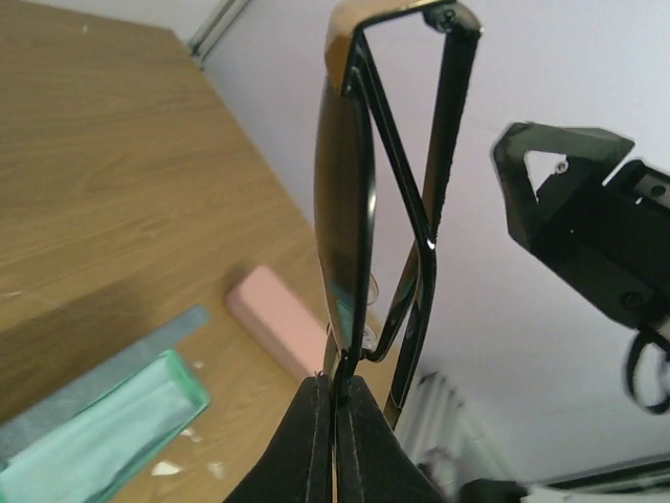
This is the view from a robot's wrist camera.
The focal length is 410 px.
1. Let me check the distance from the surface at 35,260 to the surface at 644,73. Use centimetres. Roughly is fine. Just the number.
70
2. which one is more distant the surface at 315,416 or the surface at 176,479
surface at 176,479
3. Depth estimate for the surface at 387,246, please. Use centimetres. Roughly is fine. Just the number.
72
